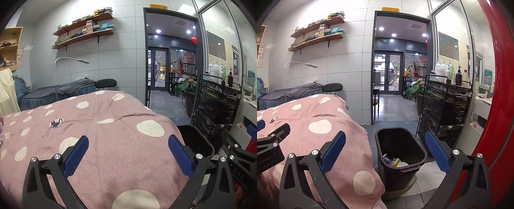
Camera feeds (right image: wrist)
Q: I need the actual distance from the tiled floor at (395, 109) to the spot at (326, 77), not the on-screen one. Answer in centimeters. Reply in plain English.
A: Straight-line distance, the tiled floor at (395, 109) to the spot at (326, 77): 204 cm.
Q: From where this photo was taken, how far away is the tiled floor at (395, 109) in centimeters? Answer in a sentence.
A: The scene depth at the tiled floor at (395, 109) is 287 cm.
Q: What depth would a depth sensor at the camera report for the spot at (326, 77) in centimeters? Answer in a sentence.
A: Measured from the camera, the spot at (326, 77) is 135 cm away.
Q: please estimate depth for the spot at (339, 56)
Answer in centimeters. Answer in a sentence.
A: Along the camera's viewing axis, the spot at (339, 56) is 128 cm out.
